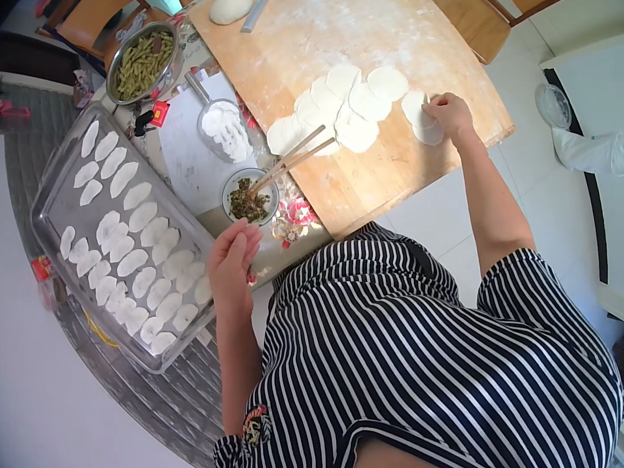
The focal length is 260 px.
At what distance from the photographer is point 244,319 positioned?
355mm

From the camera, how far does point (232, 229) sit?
0.40 meters

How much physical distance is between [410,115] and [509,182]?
1.29 metres

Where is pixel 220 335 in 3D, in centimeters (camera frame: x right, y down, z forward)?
(-13.2, 14.1, 33.7)

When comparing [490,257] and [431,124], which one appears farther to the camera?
[431,124]

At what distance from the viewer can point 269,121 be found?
1.613 feet

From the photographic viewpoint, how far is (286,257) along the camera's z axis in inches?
22.92

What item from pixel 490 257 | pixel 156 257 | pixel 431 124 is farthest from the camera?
pixel 156 257

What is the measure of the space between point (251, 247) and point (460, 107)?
45.2cm

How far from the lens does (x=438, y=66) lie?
17.74 inches

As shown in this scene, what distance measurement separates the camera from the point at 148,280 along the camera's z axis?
1.780 feet

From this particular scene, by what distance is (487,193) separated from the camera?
0.32m

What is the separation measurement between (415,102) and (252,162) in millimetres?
369

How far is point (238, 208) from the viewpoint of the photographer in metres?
0.53

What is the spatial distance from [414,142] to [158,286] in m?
0.66

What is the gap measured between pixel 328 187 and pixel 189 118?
37.0 centimetres

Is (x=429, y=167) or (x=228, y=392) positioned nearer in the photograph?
(x=228, y=392)

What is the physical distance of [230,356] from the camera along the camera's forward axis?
330 millimetres

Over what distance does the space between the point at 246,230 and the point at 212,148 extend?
0.24 m

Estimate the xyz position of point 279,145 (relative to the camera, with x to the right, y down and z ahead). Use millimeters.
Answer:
(-66, -174, 496)

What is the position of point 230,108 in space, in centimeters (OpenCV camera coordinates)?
(-18.0, -27.0, 50.5)

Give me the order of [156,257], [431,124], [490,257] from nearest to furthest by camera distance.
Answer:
[490,257], [431,124], [156,257]

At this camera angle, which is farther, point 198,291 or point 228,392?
point 198,291
